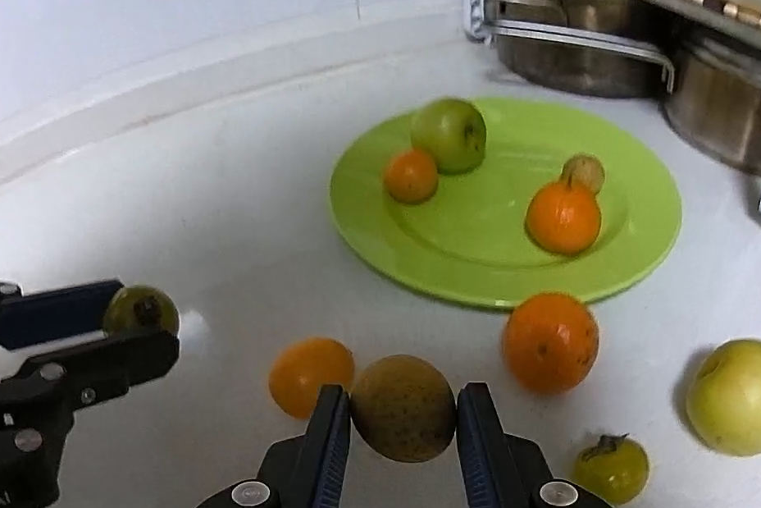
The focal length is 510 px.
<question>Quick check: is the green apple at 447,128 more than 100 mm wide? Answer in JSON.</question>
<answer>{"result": false}</answer>
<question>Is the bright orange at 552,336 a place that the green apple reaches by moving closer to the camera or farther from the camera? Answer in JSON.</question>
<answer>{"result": "closer"}</answer>
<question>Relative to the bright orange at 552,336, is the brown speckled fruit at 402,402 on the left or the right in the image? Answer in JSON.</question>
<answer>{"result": "left"}</answer>
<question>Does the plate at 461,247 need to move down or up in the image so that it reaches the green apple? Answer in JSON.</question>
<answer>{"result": "up"}</answer>
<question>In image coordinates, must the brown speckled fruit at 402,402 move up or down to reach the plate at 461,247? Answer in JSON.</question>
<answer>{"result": "up"}</answer>
